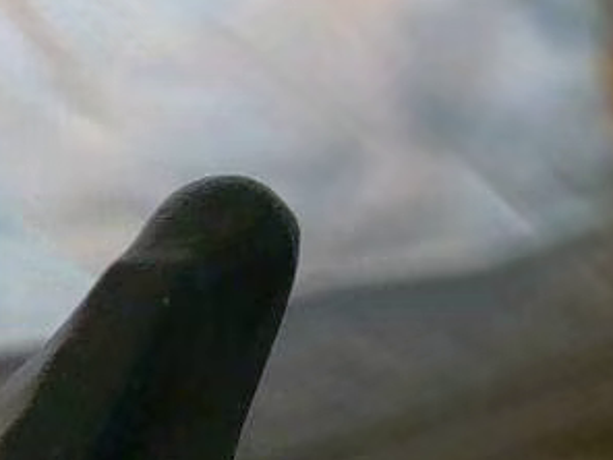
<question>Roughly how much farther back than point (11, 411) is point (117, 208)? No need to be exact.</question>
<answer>0.27 m</answer>
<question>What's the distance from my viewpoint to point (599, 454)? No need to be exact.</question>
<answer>0.88 m</answer>
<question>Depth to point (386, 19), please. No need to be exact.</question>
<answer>0.37 m</answer>
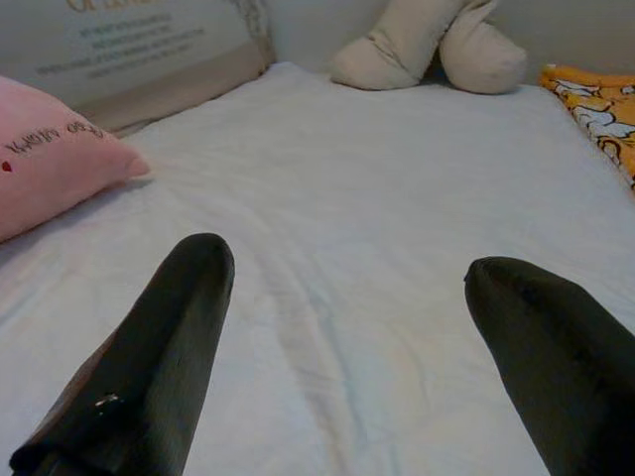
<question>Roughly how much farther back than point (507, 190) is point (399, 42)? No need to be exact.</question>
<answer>0.41 m</answer>
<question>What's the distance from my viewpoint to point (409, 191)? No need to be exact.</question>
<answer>0.56 m</answer>
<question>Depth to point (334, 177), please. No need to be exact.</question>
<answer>0.59 m</answer>
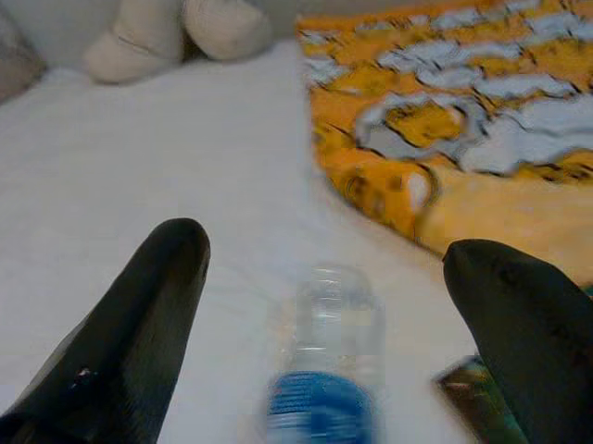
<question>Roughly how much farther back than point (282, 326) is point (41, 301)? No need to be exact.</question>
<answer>0.06 m</answer>
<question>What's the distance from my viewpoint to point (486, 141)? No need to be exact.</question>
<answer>0.45 m</answer>
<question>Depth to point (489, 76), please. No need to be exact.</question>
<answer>0.61 m</answer>
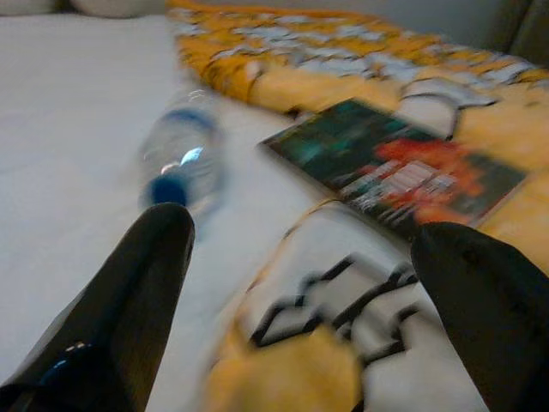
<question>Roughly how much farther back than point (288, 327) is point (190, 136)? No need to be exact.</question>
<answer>0.09 m</answer>
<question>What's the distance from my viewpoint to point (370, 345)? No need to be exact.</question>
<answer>0.20 m</answer>
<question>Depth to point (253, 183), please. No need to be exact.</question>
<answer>0.33 m</answer>
